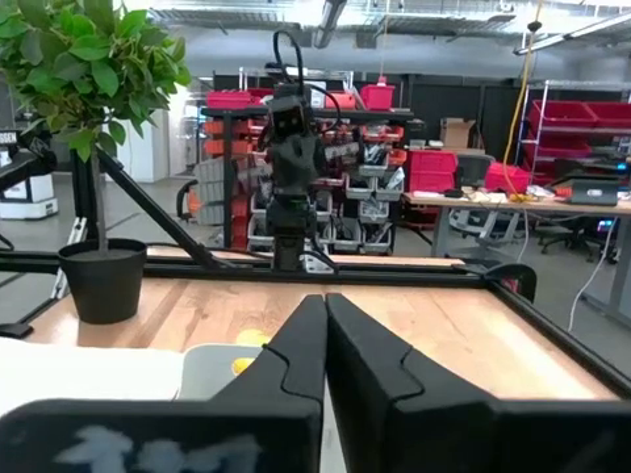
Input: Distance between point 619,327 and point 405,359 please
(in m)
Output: 3.64 meters.
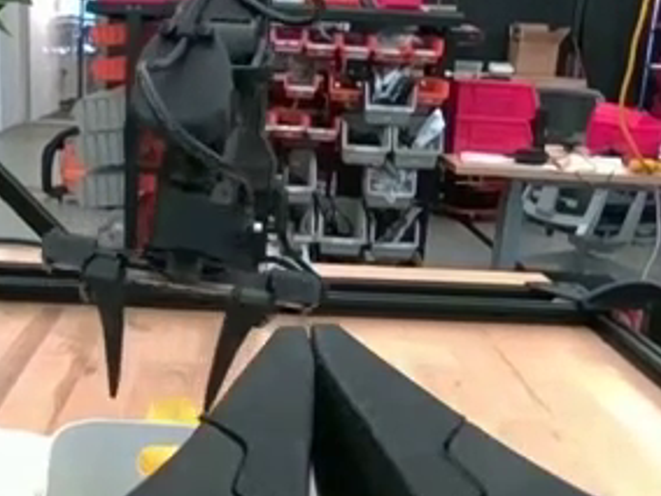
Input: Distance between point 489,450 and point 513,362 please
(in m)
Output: 0.69 meters.
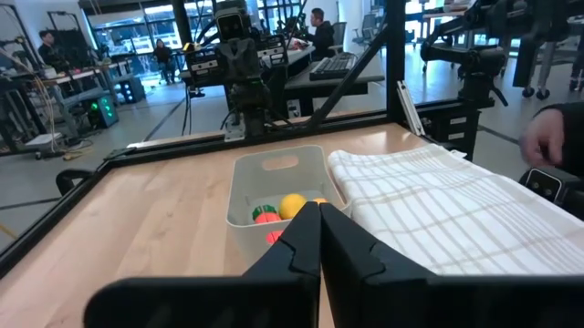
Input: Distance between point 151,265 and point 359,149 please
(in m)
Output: 0.45 meters.
